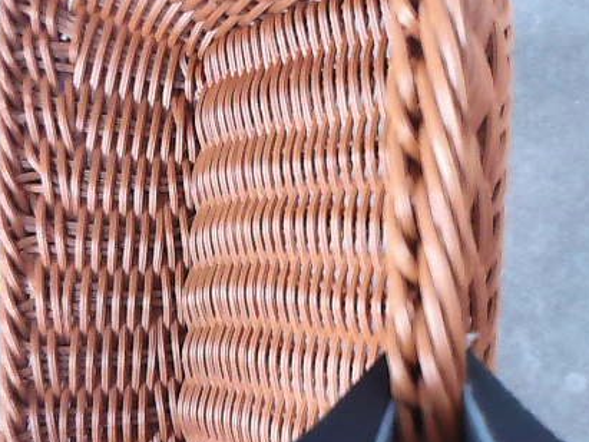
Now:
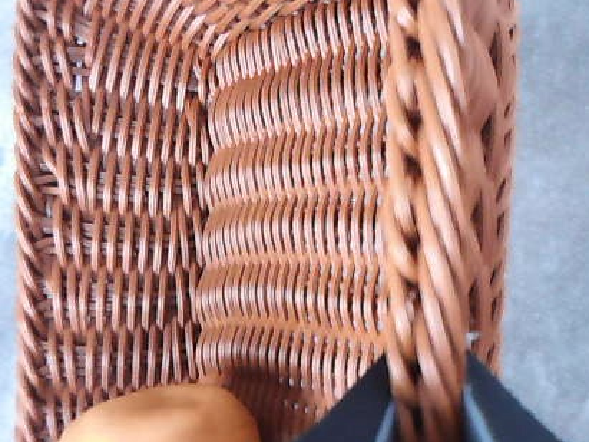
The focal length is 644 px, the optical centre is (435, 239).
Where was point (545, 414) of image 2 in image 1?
[529, 385]
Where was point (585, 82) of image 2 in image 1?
[576, 78]
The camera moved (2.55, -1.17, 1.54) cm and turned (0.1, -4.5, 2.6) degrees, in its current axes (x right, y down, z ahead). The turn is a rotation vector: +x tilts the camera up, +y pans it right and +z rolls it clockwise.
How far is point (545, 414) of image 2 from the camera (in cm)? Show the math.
Match in image 1: (529, 385)
Lens distortion: small
Corrected for the turn = (529, 385) rotated by (-0.1, 4.5, -2.6) degrees = (588, 383)
Shift in x = 588 - 545 = 43 px
Pixels from centre = 588 - 435 = 153 px
Depth = (focal length * move right - pixels from centre * move ahead) / shift = (644 * 2.55 - 153 * 1.54) / 43 = (1642.2 - 235.62) / 43 = 1406.58 / 43 = 32.7 cm
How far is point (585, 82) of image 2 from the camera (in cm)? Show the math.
Match in image 1: (576, 78)
Lens distortion: small
Corrected for the turn = (576, 78) rotated by (-0.1, 4.5, -2.6) degrees = (622, 68)
Shift in x = 622 - 585 = 37 px
Pixels from centre = 622 - 435 = 187 px
Depth = (focal length * move right - pixels from centre * move ahead) / shift = (644 * 2.55 - 187 * 1.54) / 37 = (1642.2 - 287.98) / 37 = 1354.22 / 37 = 36.6 cm
